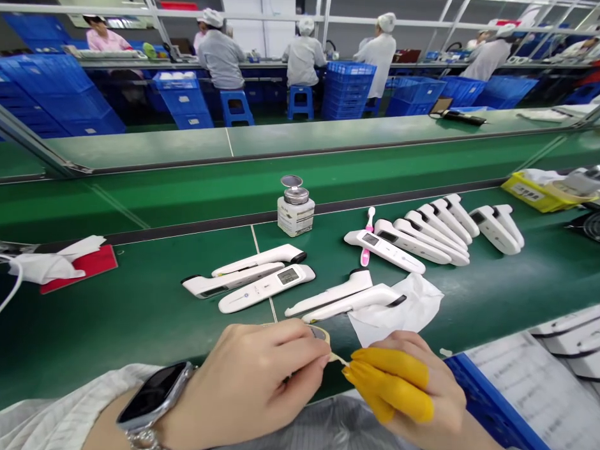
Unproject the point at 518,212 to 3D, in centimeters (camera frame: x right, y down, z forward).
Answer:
(53.2, -4.0, 48.6)

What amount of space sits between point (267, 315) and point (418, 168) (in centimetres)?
66.4

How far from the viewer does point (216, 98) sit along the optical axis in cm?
271.3

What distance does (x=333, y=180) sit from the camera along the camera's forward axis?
563 millimetres

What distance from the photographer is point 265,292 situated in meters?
0.290

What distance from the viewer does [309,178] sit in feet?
1.849

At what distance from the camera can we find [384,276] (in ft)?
1.105

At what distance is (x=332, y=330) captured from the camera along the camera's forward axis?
0.895 feet

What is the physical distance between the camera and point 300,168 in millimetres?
578

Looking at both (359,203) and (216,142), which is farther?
(216,142)

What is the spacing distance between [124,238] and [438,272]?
0.598m

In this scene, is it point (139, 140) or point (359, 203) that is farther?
point (139, 140)

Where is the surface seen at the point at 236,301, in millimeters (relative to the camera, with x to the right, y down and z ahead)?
(-91, 148, 286)

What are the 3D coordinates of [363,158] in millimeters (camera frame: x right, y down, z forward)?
(195, -267, 614)

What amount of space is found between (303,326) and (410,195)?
0.465 metres

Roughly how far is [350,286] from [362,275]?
3.4 cm

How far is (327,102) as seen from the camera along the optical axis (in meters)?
2.563

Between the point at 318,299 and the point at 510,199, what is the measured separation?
62.1cm

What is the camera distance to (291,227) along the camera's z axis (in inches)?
14.18

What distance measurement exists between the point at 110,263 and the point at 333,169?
574 millimetres
